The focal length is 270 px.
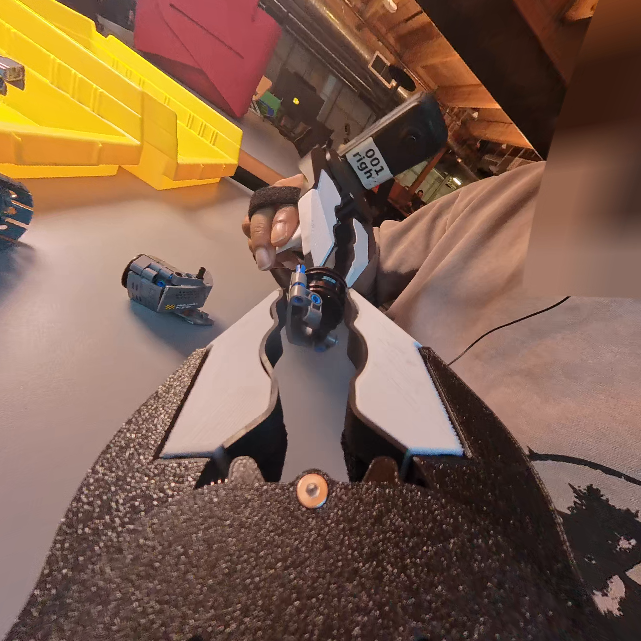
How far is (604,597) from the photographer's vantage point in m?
0.152

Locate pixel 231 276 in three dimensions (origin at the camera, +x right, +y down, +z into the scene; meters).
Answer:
(-0.106, -0.053, 0.319)

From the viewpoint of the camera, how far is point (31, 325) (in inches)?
6.38

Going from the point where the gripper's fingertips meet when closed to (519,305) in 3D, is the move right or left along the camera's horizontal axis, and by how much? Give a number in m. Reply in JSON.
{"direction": "right", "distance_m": 0.168}

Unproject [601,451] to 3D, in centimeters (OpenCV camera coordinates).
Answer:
(17.0, 7.9, 16.3)

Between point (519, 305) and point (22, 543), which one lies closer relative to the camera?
point (22, 543)

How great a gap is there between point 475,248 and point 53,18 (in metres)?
0.661

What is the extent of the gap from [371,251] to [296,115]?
5.109 metres

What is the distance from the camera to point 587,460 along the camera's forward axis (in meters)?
0.165

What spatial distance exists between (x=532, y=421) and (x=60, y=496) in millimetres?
275

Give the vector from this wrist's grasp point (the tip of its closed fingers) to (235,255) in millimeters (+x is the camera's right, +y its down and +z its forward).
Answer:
(-115, -74, 210)

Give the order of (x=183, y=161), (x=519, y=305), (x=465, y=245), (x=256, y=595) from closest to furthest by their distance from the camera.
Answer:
(x=256, y=595)
(x=519, y=305)
(x=465, y=245)
(x=183, y=161)

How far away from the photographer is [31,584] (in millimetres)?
99

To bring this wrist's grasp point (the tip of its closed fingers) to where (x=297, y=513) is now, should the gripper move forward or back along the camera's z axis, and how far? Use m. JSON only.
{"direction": "back", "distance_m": 0.104}

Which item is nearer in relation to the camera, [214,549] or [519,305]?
[214,549]

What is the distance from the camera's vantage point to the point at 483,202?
0.311m

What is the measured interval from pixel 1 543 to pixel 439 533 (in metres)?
0.159

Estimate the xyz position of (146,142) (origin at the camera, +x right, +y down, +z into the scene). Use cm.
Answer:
(-21.5, -22.0, 33.3)

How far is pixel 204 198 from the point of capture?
0.438 meters

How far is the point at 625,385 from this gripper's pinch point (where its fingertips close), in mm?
199

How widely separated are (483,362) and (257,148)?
0.801m

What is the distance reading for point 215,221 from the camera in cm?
40.2

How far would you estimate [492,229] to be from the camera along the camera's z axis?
0.283 m

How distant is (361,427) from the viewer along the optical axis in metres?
0.071

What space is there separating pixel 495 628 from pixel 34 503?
6.59 inches

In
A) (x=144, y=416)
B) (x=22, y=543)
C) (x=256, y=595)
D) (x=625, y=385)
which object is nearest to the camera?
(x=256, y=595)

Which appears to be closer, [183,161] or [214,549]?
[214,549]
